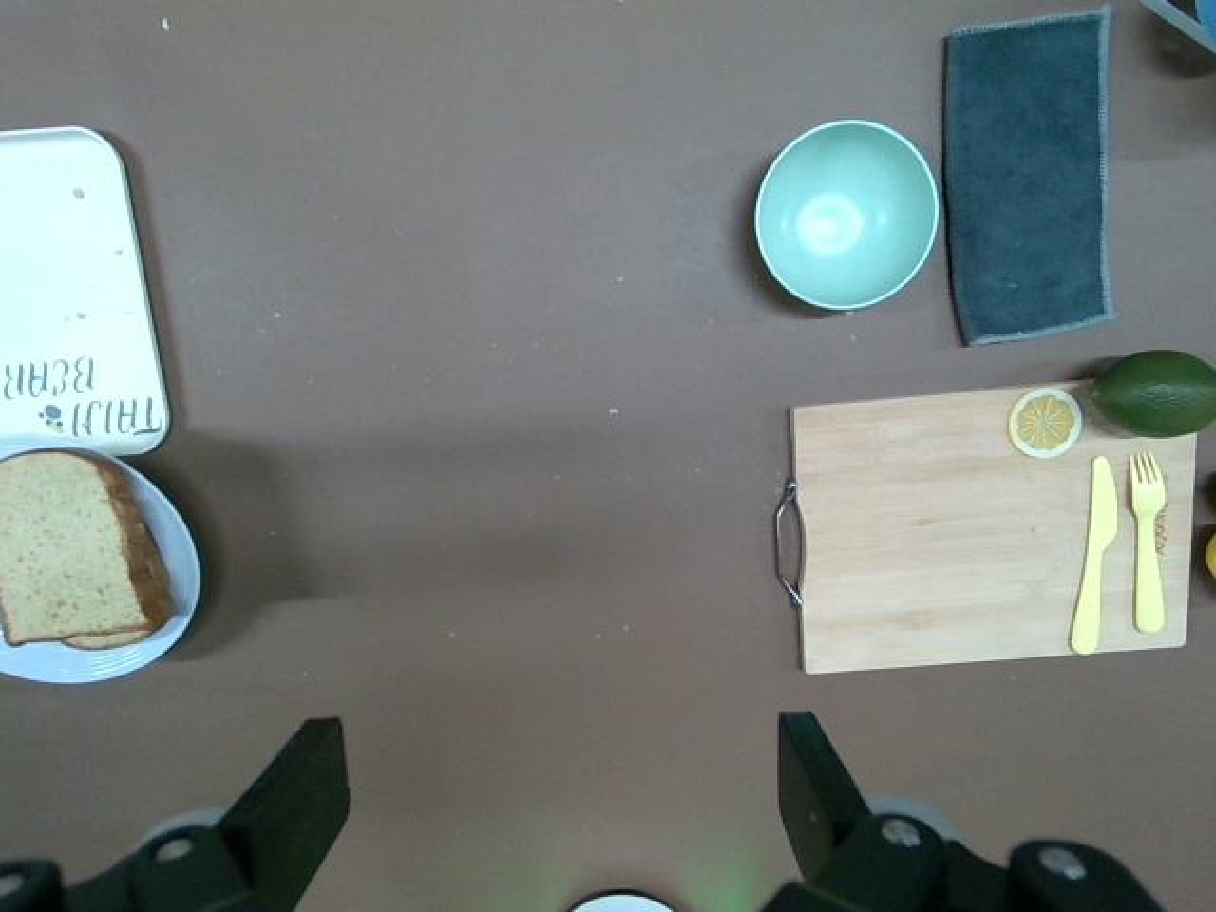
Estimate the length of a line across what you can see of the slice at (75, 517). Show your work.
Physical size: about 14.5 cm
Edges: (69, 453), (88, 635)
Size in pixels = sqrt((88 - 69)^2 + (635 - 453)^2) = 183 px
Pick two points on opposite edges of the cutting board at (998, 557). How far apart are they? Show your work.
Physical size: about 23.8 cm
Edges: (986, 389), (1006, 658)
Size in pixels = sqrt((1006 - 986)^2 + (658 - 389)^2) = 270 px
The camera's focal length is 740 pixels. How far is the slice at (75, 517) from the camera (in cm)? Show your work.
Depth = focal length * physical size / size in pixels = 740 * 14.5 / 183 = 58.6 cm
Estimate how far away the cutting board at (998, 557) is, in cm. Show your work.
Depth = focal length * physical size / size in pixels = 740 * 23.8 / 270 = 65.2 cm
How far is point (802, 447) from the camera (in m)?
0.611
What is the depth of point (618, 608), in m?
0.648
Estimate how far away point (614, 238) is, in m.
0.588
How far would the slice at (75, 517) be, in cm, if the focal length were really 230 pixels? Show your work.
Depth = focal length * physical size / size in pixels = 230 * 14.5 / 183 = 18.2 cm
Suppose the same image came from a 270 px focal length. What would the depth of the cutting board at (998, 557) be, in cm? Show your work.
Depth = focal length * physical size / size in pixels = 270 * 23.8 / 270 = 23.8 cm
